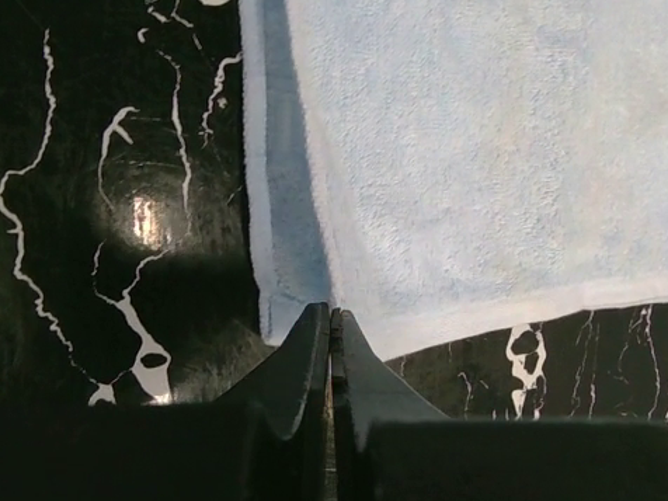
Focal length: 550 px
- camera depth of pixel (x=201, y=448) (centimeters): 4.2
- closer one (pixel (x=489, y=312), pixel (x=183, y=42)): pixel (x=183, y=42)
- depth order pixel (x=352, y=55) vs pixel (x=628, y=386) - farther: pixel (x=628, y=386)
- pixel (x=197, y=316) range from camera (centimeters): 16.3
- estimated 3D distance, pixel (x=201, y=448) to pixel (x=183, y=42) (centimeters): 13.5
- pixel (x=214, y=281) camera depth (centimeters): 16.5
